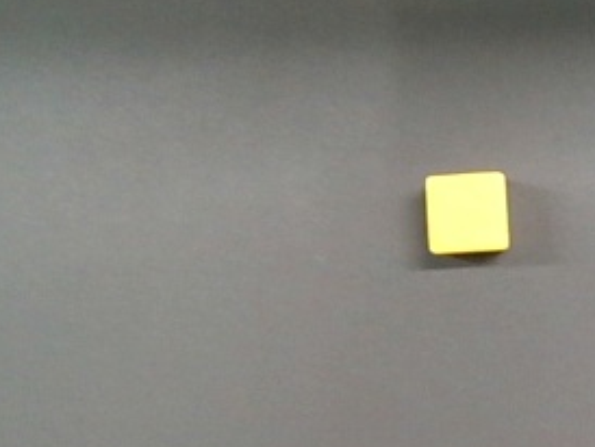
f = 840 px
Depth of point <441, 29> from the viewer?
586mm
Could you tell me how far apart point <576, 70> and point <237, 261> really are?
269mm
the depth at point <548, 205>?
563mm
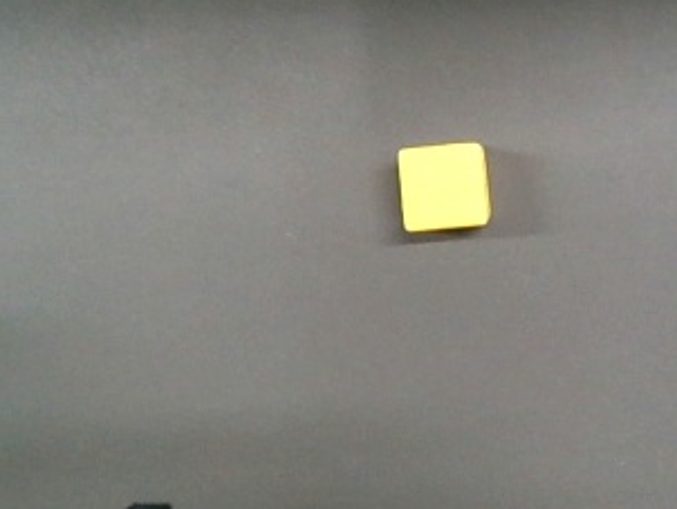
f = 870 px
Depth of point <640, 415> from the viewer?
545mm
Could you tell me how far apart point <153, 366> and point <501, 14> really are?
328mm
the depth at point <669, 169>?
529mm
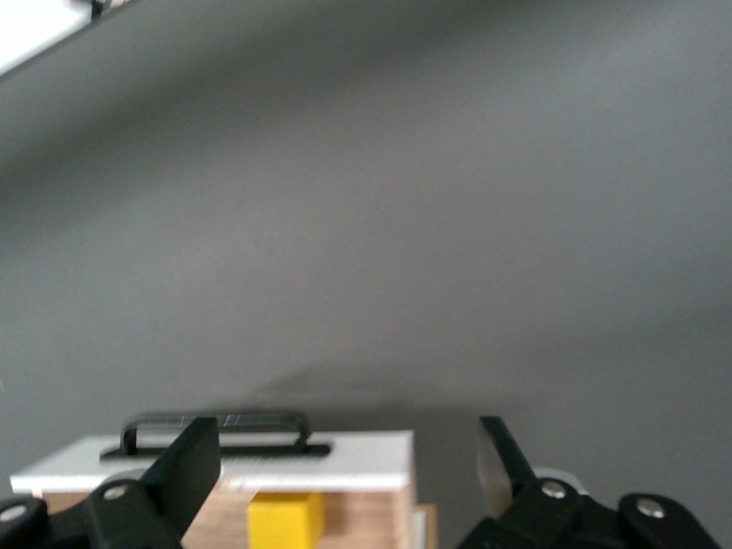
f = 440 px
Depth of point <472, 507> from the viewer?
484mm
Could you tell me how far apart point <472, 507> and point <598, 280> really are?
280mm
the depth at point <491, 335>?
471mm
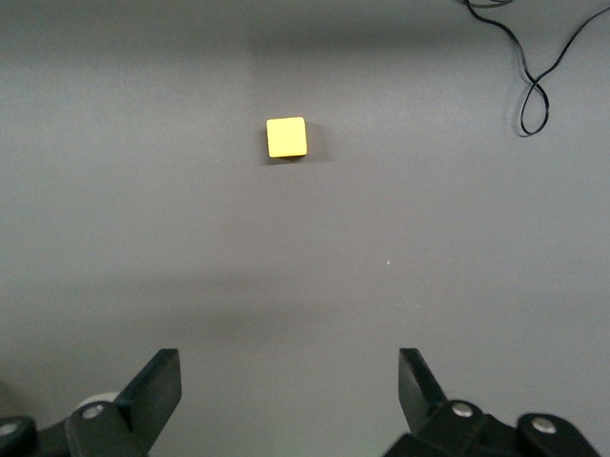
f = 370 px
Depth of point <288, 321> from the viewer?
593mm
Could you tell me how far apart point <47, 227> and point <53, 42> really are?
271mm
the depth at point <143, 242>?
578mm
